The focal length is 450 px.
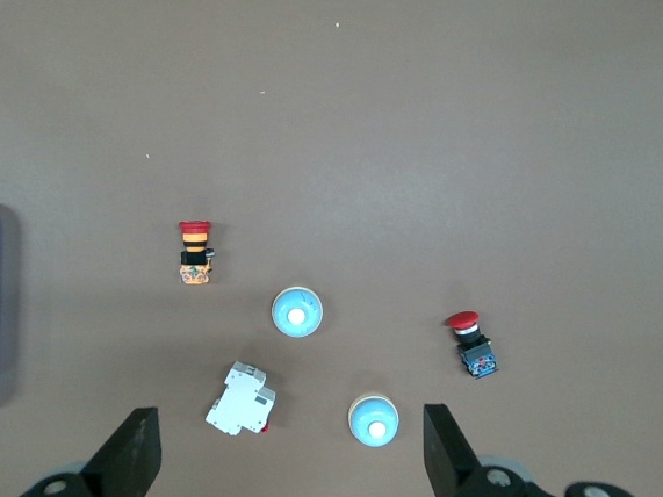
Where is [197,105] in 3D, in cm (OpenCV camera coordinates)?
(-16.9, -18.1, 56.3)

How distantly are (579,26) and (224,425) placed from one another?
26.43 inches

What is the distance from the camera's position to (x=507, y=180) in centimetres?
58.0

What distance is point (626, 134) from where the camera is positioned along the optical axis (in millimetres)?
582

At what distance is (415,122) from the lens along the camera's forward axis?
0.573 metres

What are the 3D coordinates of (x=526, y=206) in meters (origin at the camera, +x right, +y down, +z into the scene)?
(0.250, -0.054, 0.582)

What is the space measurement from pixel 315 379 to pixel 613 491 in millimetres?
505

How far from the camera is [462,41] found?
572 millimetres

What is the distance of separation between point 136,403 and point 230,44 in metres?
0.475

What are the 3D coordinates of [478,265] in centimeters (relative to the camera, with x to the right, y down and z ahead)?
(18.9, 2.2, 58.2)

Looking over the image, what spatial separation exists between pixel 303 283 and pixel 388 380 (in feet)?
0.548

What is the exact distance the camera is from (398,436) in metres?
0.587

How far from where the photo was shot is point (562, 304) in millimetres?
587

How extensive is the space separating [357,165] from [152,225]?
0.271 metres

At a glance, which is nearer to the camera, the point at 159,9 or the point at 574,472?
the point at 159,9

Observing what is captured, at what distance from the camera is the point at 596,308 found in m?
0.589

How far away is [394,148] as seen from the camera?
1.882ft

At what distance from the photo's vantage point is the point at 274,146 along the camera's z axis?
56.8 cm

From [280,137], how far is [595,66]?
0.412m
